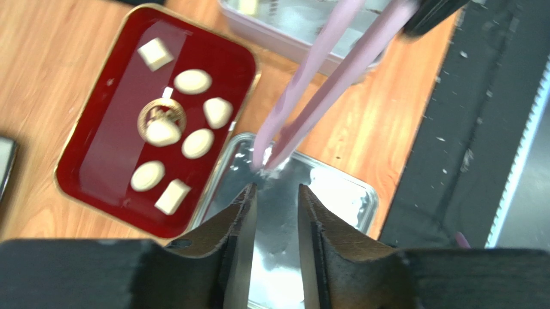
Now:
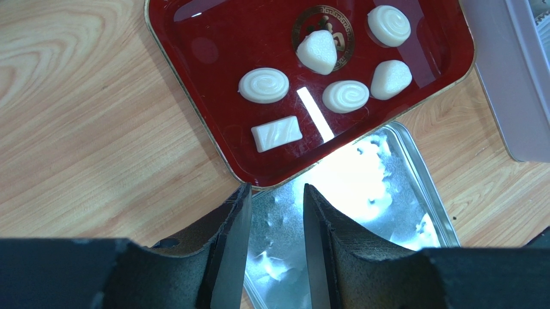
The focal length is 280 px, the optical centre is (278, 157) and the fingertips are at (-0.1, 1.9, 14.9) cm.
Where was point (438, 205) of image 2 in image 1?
[316, 162]
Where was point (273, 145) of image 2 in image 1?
[174, 204]
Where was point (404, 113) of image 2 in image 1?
[233, 123]
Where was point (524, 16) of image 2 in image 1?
[252, 22]
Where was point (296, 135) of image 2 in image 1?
[186, 188]
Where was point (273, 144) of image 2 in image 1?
[174, 204]
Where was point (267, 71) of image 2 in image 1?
[142, 167]
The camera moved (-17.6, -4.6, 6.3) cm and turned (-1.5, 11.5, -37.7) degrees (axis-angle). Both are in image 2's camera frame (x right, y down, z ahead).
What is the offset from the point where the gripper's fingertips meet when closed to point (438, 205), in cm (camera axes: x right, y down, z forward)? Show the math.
Same point in image 1: (316, 162)
Lens distortion: small
Without the rotation = (316, 162) rotated by (1.5, -11.5, 37.7) degrees = (255, 159)
Disparity in x = 255 − 438 = -183 px
Pixels from centre = 255 − 278 = -23 px
Depth = (focal length × move right − pixels from centre × move ahead) / disparity = (280 × (-17.6) − (-23) × 6.3) / (-183) = (-4928 − (-144.9)) / (-183) = -4783.1 / (-183) = 26.1 cm
Right of the camera ≈ 15.0 cm
Down from the camera ≈ 4.6 cm
Offset = (right, down, depth) − fingertips = (15.0, 4.6, 26.1) − (-0.1, 1.9, 14.9) = (15.1, 2.7, 11.2) cm
Would the fingertips close on that exact spot? no
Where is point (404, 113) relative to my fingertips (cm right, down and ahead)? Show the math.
Same point in image 1: (233, 123)
Lens distortion: small
Without the rotation = (233, 123) rotated by (1.5, -11.5, 37.7) degrees = (211, 75)
Disparity in x = 211 − 404 = -193 px
Pixels from centre = 211 − 278 = -67 px
Depth = (focal length × move right − pixels from centre × move ahead) / disparity = (280 × (-17.6) − (-67) × 6.3) / (-193) = (-4928 − (-422.1)) / (-193) = -4505.9 / (-193) = 23.3 cm
Right of the camera = (x − centre x) × depth / focal length = (404 − 278) × 23.3 / 280 = 10.5 cm
Down from the camera = (y − centre y) × depth / focal length = (113 − 157) × 23.3 / 280 = -3.7 cm
Offset = (right, down, depth) − fingertips = (10.5, -3.7, 23.3) − (-0.1, 1.9, 14.9) = (10.6, -5.6, 8.4) cm
Would the fingertips close on that exact spot? no
